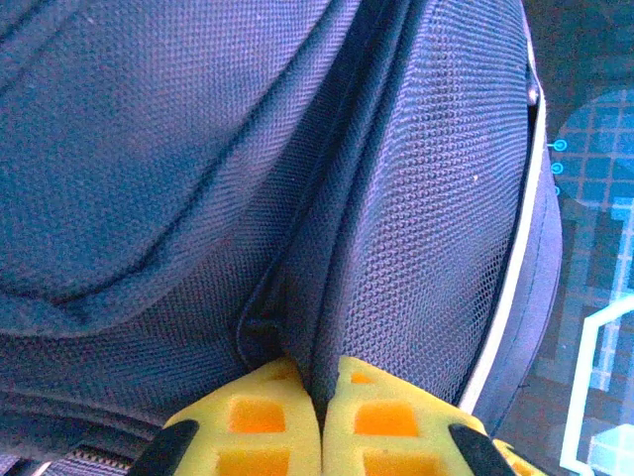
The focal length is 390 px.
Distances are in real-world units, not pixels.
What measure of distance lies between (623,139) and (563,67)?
0.145m

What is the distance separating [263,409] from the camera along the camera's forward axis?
0.069 m

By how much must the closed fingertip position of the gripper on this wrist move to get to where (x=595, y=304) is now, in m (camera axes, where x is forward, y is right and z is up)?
(0.506, 0.437, -0.072)

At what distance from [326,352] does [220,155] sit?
0.138 feet

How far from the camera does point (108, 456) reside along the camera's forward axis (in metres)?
0.084

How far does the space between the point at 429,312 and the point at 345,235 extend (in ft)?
0.138

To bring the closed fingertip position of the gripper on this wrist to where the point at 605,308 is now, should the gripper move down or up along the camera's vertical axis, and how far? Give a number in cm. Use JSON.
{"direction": "down", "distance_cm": 7.7}

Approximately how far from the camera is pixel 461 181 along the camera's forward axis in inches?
3.94

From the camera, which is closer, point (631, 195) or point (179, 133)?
point (179, 133)

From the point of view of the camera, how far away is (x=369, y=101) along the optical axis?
7.6cm

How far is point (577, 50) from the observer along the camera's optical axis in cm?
59.8

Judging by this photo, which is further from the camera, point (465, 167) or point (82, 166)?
point (465, 167)

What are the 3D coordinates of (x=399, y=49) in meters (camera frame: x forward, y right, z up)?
(0.078, 0.017, 0.038)

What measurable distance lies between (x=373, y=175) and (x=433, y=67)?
30 millimetres

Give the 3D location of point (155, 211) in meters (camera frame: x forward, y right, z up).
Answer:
(0.064, -0.027, 0.004)

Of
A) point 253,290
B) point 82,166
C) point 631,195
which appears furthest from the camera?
point 631,195

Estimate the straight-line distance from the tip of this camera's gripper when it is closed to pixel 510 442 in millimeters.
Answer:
753

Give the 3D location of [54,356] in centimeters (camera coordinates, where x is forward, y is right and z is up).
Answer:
(6.6, -4.5, -2.1)

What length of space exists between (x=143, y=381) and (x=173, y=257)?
1.11 inches

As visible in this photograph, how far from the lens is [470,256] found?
110 millimetres

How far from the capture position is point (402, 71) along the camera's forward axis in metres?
0.076

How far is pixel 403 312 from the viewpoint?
9.5cm

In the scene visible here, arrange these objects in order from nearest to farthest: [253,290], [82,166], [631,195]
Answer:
[82,166] → [253,290] → [631,195]

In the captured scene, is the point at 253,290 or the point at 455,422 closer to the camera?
the point at 455,422

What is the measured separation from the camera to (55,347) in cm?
6.6

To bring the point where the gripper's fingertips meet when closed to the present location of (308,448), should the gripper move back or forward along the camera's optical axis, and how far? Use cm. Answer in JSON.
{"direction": "back", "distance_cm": 3.7}

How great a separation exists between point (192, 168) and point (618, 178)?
70.5 centimetres
